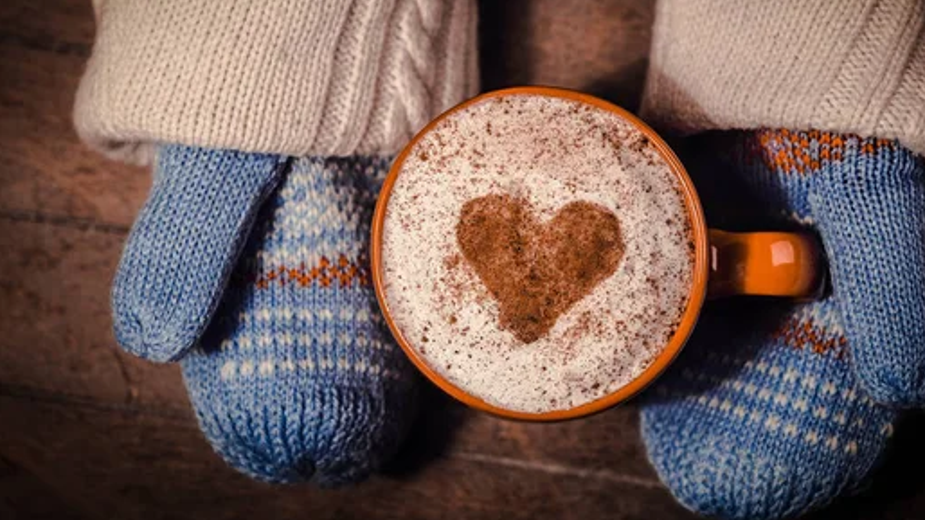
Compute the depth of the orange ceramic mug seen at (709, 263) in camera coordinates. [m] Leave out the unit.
0.339
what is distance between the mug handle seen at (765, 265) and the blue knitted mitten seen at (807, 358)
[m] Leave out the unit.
0.060
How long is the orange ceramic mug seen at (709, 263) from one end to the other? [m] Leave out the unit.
0.128
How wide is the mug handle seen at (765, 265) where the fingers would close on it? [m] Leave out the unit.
0.017
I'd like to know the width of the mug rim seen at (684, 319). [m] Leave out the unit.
0.095
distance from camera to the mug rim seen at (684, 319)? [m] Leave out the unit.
0.340
